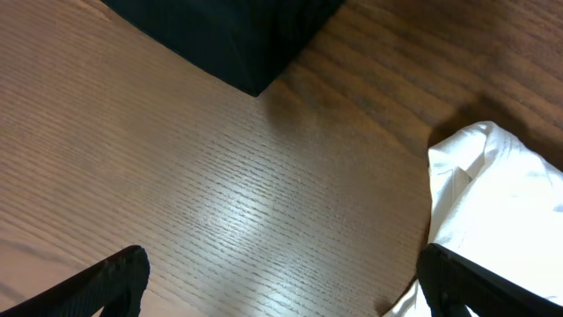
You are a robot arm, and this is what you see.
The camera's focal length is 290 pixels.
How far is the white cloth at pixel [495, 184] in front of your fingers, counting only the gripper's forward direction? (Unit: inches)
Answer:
about 3.2 in
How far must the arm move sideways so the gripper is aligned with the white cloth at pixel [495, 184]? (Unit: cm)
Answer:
right by 13.3 cm
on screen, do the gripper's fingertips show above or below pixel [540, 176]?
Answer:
below
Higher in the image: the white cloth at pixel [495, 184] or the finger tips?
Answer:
the white cloth at pixel [495, 184]
